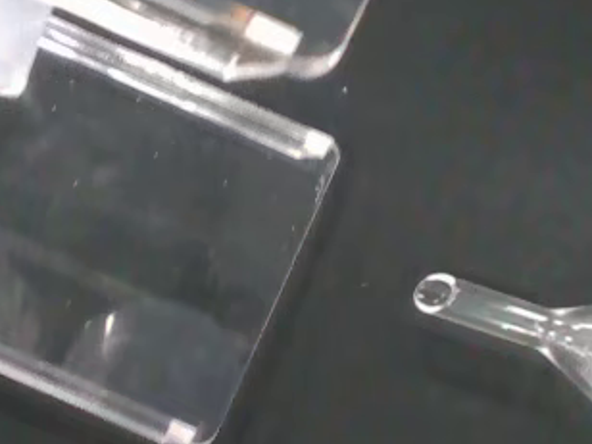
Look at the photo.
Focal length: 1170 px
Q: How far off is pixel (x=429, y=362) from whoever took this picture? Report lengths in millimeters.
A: 317 millimeters or so.
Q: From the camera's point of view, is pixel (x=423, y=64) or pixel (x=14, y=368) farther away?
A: Pixel (x=423, y=64) is further away.
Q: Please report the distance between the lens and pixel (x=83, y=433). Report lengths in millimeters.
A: Pixel (x=83, y=433) sits about 298 millimeters away.
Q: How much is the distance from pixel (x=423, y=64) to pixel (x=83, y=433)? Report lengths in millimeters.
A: Close to 146 millimeters.
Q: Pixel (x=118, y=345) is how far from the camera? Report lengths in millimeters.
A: The camera is 307 millimeters from pixel (x=118, y=345).
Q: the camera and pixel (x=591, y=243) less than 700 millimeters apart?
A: yes
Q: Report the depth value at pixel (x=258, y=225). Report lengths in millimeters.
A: Close to 324 millimeters.
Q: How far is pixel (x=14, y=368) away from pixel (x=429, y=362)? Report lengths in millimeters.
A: Just about 109 millimeters.
